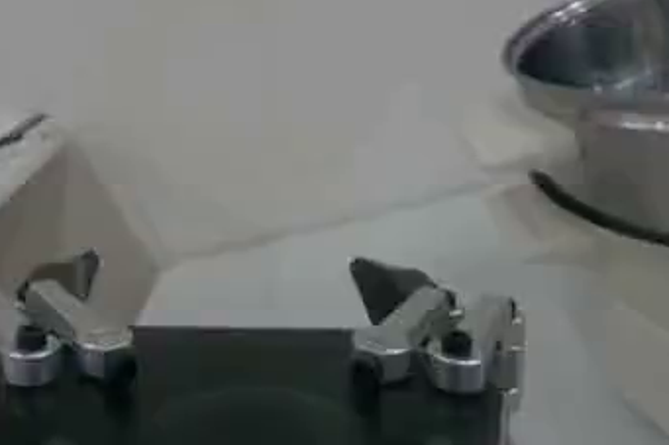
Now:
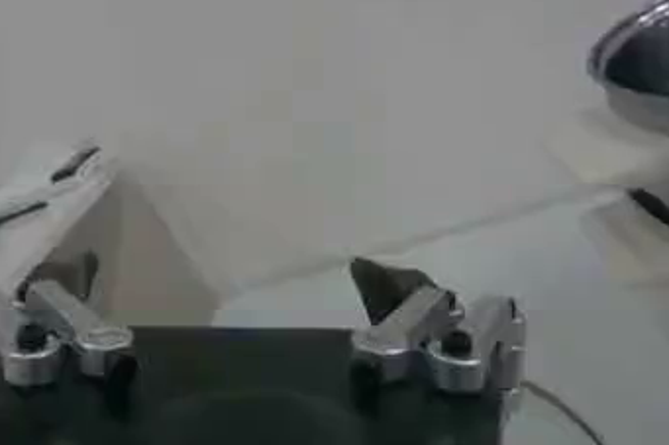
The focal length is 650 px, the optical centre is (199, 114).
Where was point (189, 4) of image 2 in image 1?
out of view
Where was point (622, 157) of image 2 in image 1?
[520, 141]
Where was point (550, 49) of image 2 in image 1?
[484, 39]
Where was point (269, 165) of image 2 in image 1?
[213, 139]
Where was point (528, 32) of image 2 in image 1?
[464, 21]
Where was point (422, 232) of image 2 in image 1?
[356, 209]
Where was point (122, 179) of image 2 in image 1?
[69, 147]
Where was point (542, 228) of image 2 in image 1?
[466, 208]
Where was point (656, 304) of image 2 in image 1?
[558, 281]
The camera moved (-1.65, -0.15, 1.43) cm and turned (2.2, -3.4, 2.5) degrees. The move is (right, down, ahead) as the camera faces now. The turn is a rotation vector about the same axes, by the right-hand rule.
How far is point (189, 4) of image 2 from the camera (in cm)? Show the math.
Match in image 1: out of view, so can't triangulate
Depth ≈ 70.8 cm
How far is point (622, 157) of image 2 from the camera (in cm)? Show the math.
Match in image 1: (520, 141)
Lens distortion: small
Without the rotation = (520, 141) rotated by (-2.2, 3.4, -2.5) degrees = (572, 152)
Shift in x = 572 − 622 = -50 px
Pixels from centre = 572 − 199 = 373 px
Depth = (focal length × move right − pixels from centre × move ahead) ÷ shift = (650 × (-1.65) − 373 × 1.43) ÷ (-50) = (-1072.5 − 533.39) ÷ (-50) = -1605.89 ÷ (-50) = 32.1 cm
